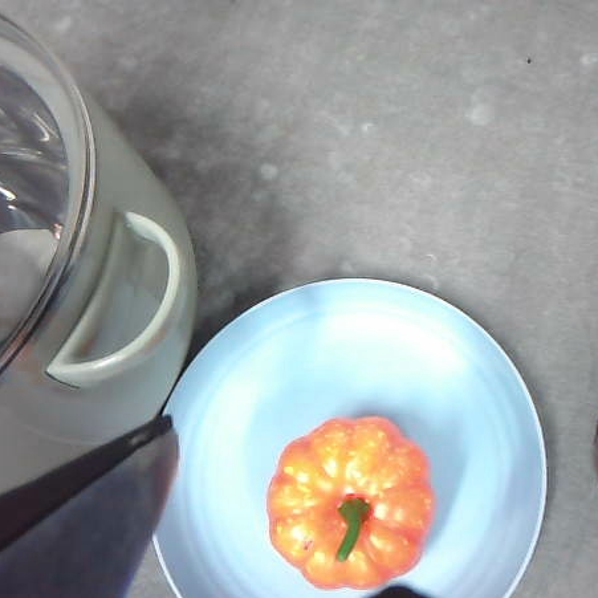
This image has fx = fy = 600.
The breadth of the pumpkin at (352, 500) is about 0.075 m.
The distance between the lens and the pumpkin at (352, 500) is 0.264 m.
